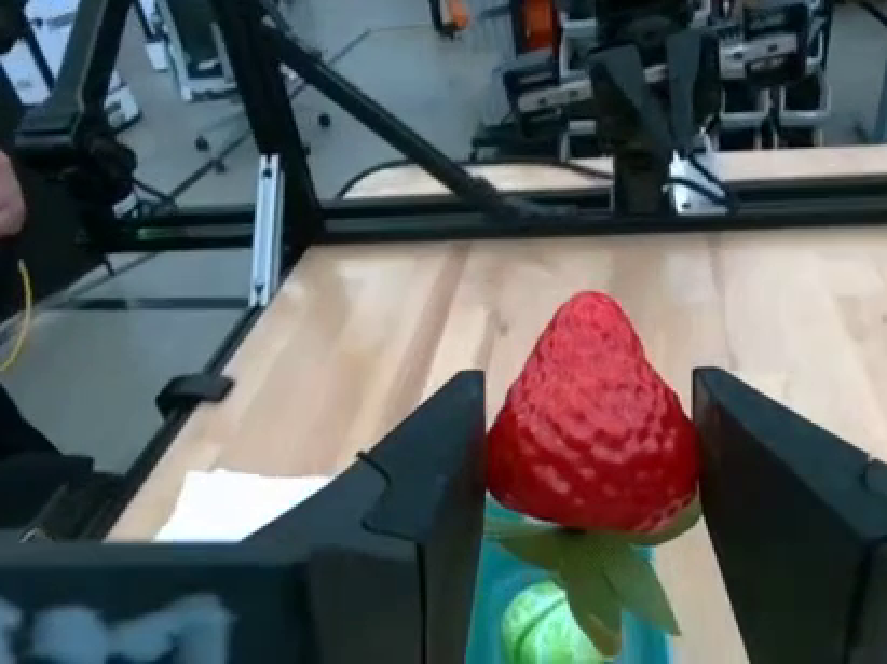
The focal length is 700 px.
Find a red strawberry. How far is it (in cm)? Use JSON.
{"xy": [592, 436], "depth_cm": 9.1}
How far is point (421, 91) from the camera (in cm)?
322.1
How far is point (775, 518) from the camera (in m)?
0.075
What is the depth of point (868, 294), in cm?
57.1
